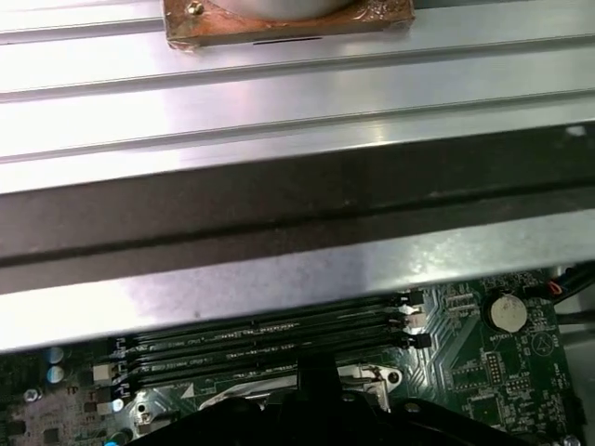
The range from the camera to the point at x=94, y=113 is 22 centimetres.
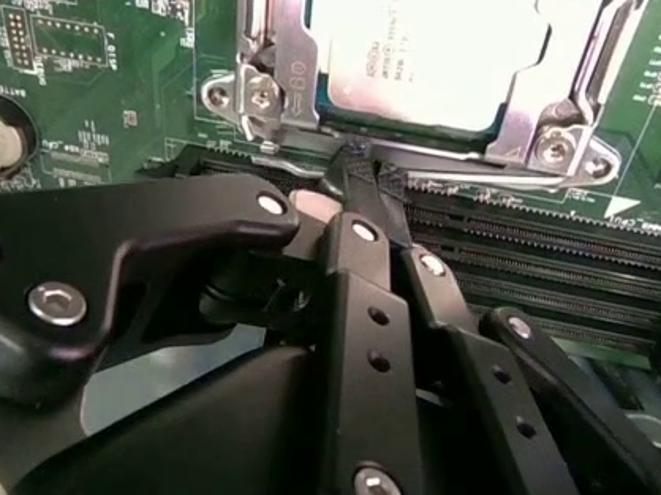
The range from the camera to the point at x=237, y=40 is 14 centimetres.
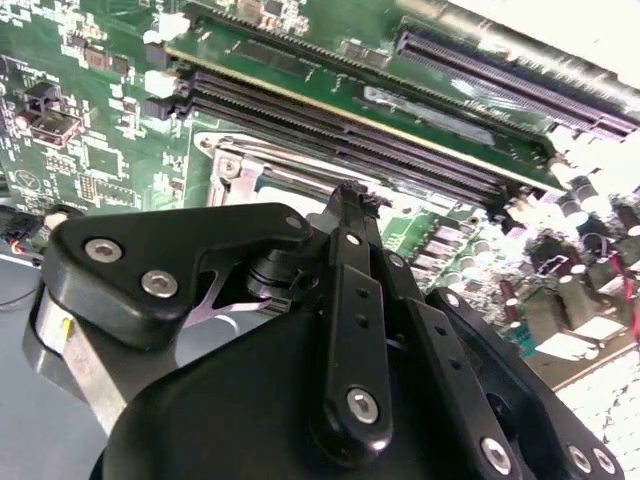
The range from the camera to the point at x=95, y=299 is 7 centimetres.
